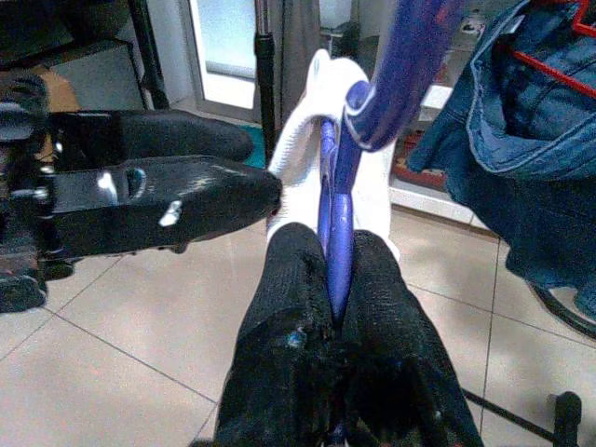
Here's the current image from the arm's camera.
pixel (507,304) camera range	100.7 cm
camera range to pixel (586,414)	81.3 cm
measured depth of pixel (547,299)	100.4 cm
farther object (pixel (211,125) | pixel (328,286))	Pixel (211,125)
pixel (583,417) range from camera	81.1 cm
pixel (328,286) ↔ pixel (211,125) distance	11.6 cm
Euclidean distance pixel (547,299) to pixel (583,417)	29.2 cm
